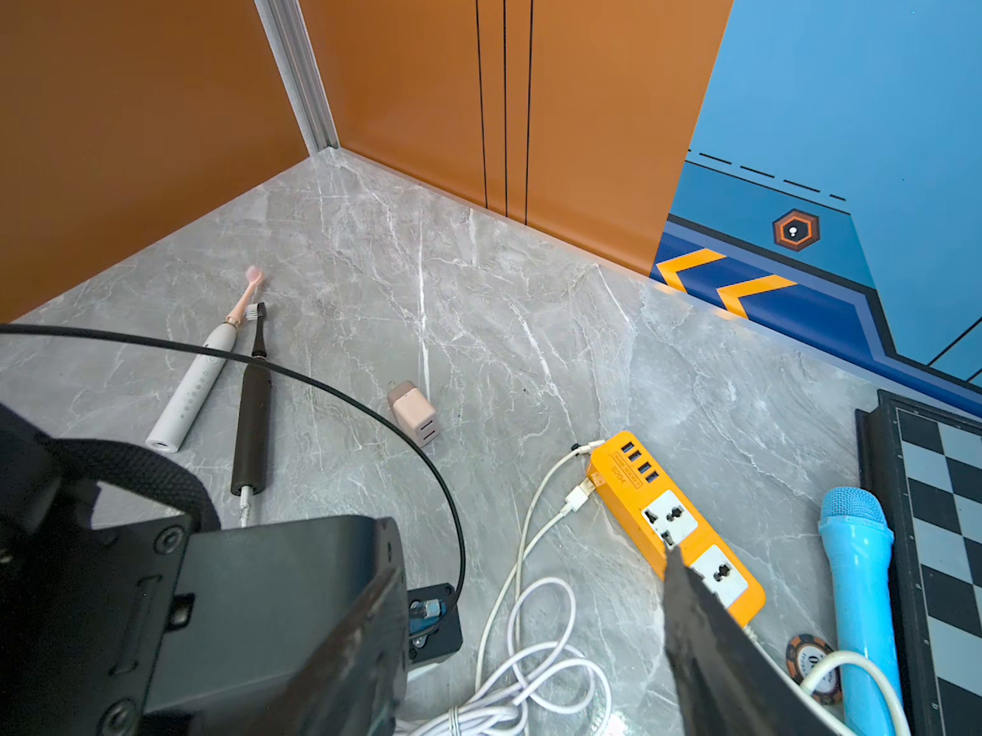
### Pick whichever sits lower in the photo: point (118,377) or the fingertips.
The fingertips are lower in the photo.

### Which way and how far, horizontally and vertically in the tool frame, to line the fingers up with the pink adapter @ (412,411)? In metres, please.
In the gripper's frame, pointing the fingers straight at the pink adapter @ (412,411) calls for a shift of 0.11 metres to the left and 0.13 metres down.

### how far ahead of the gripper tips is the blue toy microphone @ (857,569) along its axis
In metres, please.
Looks like 0.16 metres.

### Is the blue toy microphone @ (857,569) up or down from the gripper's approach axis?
Go down.

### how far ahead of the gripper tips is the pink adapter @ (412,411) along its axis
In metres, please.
Looks like 0.26 metres.

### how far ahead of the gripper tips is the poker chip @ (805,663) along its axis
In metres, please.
Looks like 0.12 metres.

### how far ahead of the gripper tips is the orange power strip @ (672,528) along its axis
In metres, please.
Looks like 0.18 metres.

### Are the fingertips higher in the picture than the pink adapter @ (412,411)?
No.

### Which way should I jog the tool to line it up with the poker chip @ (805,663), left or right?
Pretty sure it's right.

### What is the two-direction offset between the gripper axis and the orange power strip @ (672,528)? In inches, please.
It's 4 inches to the right and 7 inches down.

